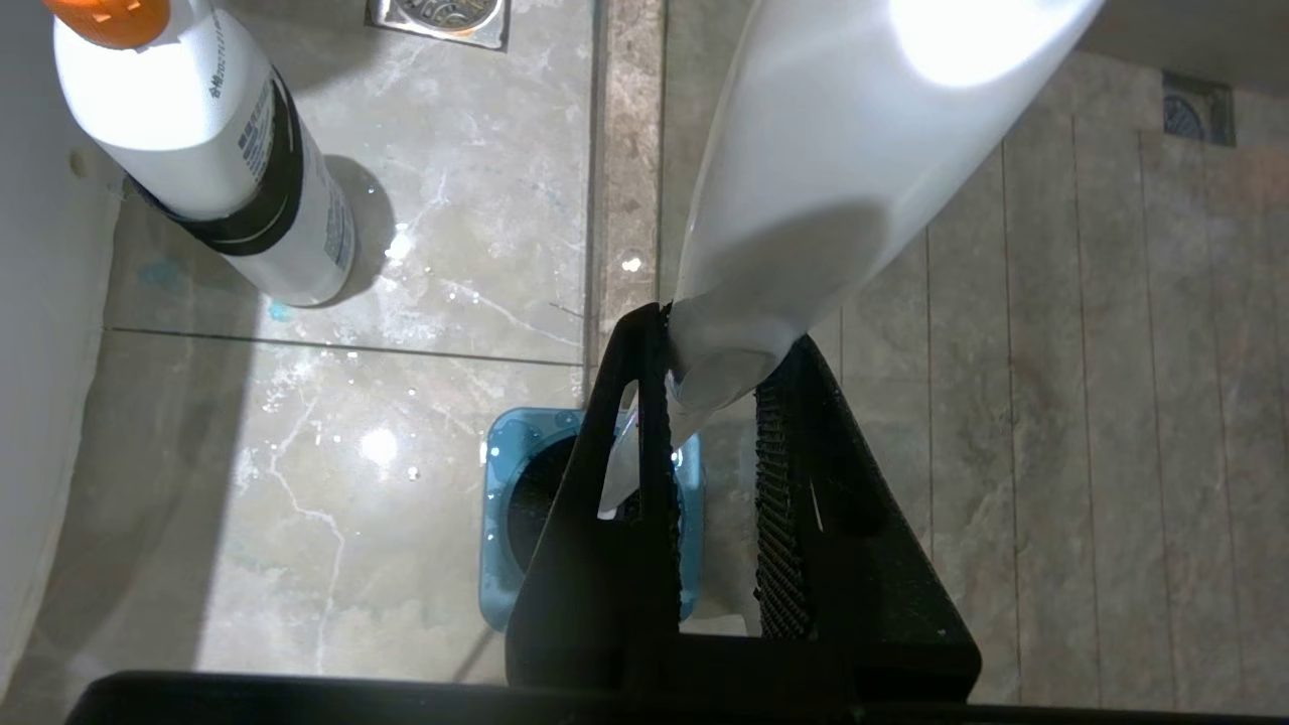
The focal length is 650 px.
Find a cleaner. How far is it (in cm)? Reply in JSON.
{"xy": [176, 94], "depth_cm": 22.0}
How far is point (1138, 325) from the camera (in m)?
0.60
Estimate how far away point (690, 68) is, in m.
0.48
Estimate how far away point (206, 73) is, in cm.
22.4
